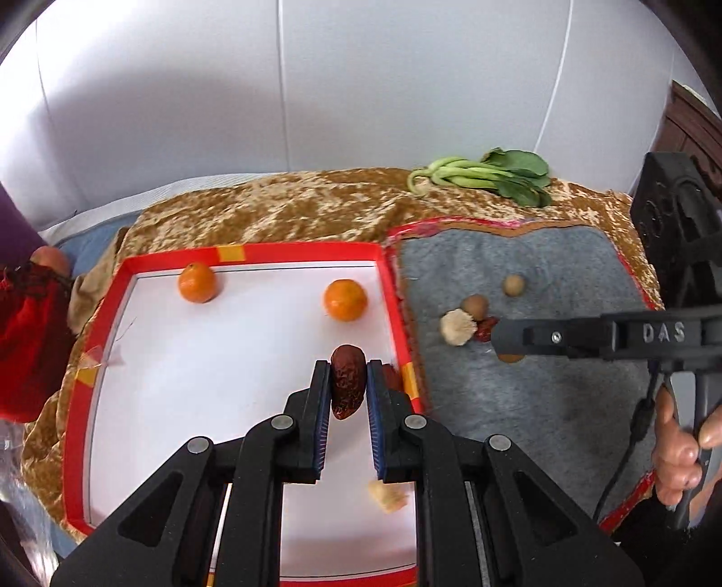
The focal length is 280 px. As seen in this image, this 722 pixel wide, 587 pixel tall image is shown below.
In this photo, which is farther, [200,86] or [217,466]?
[200,86]

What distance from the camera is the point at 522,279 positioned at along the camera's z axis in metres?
0.238

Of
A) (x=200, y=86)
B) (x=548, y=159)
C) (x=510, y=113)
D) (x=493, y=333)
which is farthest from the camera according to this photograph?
(x=548, y=159)

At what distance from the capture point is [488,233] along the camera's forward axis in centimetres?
28.1

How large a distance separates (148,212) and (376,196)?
0.949ft

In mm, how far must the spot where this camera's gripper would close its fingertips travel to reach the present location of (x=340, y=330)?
87

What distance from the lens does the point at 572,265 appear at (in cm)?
26.0

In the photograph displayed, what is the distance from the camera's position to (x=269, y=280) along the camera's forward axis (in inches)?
9.59

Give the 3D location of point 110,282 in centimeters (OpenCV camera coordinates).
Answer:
(-25.2, -1.4, 21.6)

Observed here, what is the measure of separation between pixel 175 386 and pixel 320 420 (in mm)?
157

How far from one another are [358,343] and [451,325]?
2.95 inches

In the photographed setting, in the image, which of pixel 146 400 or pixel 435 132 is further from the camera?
pixel 435 132

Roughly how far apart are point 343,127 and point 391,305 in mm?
250

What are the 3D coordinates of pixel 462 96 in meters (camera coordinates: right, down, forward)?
(0.154, -0.266, 0.277)

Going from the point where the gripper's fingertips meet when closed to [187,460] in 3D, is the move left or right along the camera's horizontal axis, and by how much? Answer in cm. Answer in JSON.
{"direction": "left", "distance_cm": 4.3}

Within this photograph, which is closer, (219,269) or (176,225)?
(219,269)

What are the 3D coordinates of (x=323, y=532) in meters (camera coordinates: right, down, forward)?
(-0.015, 0.147, 0.126)

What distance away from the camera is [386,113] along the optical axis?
30.0 centimetres

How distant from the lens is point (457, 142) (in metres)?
0.334

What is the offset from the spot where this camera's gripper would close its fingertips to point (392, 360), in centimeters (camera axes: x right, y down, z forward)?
(3.4, 1.3, 7.2)

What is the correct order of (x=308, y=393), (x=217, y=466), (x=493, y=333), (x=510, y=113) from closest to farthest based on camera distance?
(x=217, y=466) → (x=308, y=393) → (x=493, y=333) → (x=510, y=113)

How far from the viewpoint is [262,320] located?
218 millimetres

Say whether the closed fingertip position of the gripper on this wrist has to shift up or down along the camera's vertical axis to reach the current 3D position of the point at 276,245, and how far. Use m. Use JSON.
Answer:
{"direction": "up", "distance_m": 0.079}

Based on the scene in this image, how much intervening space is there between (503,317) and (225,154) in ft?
1.288

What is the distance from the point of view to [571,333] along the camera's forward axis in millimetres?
97

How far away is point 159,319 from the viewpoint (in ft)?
0.684

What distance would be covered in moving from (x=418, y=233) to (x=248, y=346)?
0.194 meters
